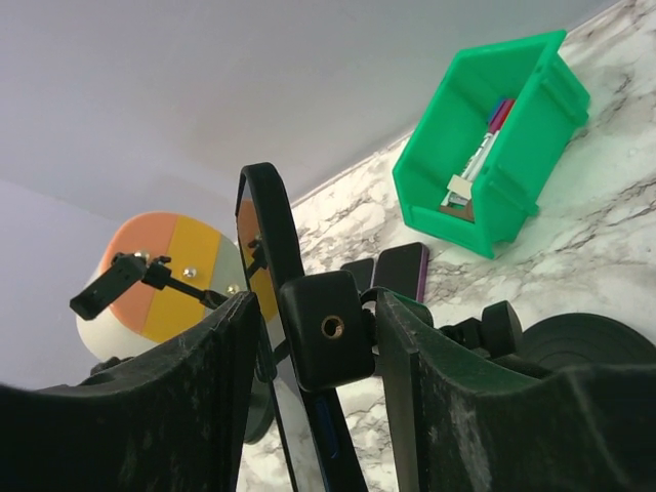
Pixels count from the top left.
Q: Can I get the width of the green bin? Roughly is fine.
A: Around 5 inches
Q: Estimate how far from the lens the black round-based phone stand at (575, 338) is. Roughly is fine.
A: Around 11 inches
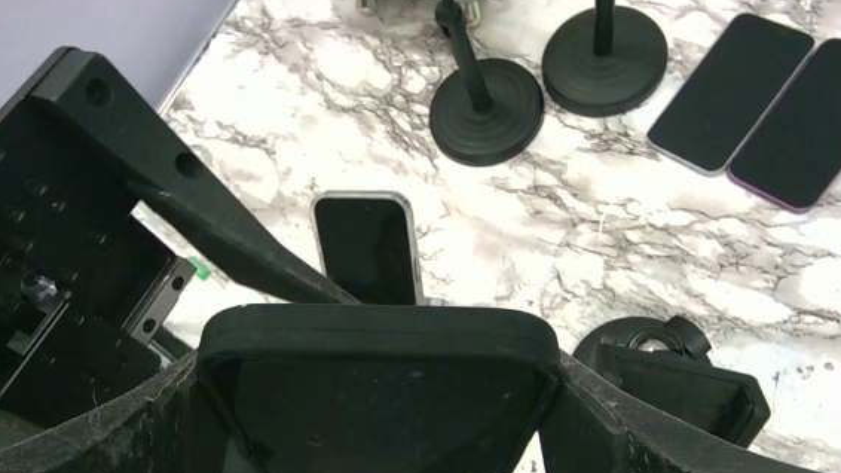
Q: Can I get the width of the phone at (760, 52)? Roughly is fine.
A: Around 3 inches
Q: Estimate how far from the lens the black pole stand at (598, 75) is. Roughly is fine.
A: Around 21 inches
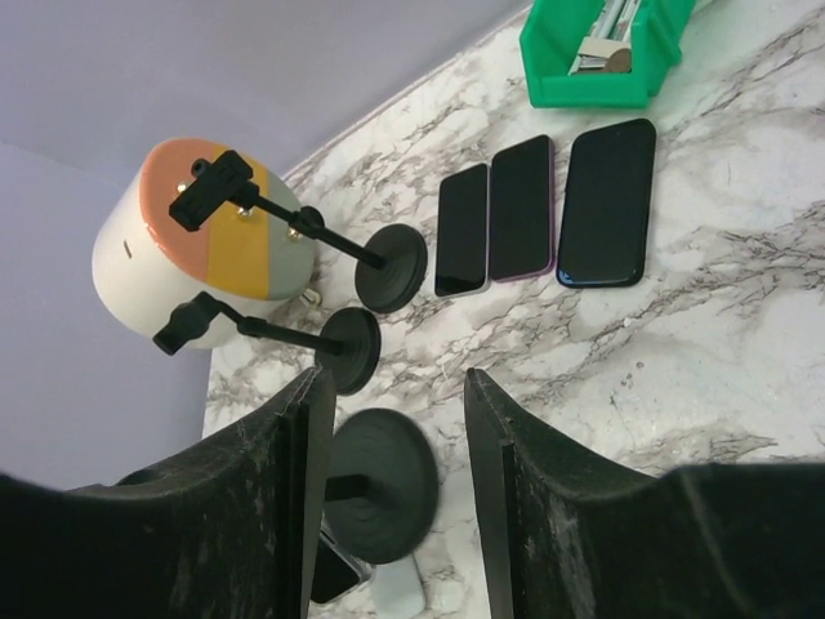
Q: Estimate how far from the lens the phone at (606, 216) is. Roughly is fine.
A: Around 17 inches
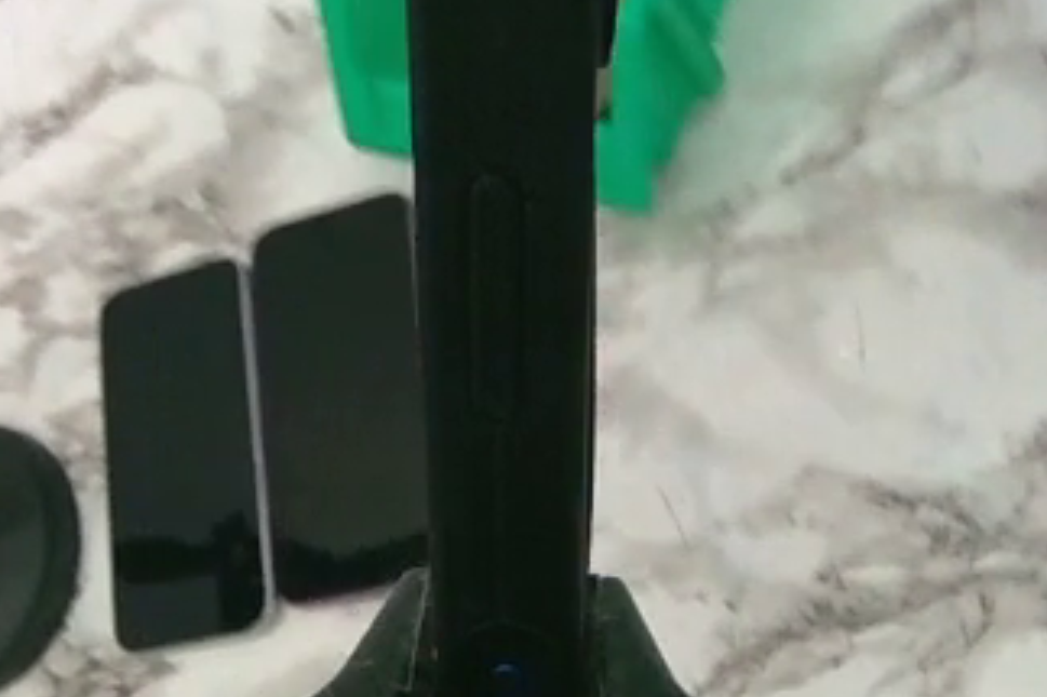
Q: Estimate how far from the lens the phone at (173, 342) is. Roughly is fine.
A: Around 19 inches
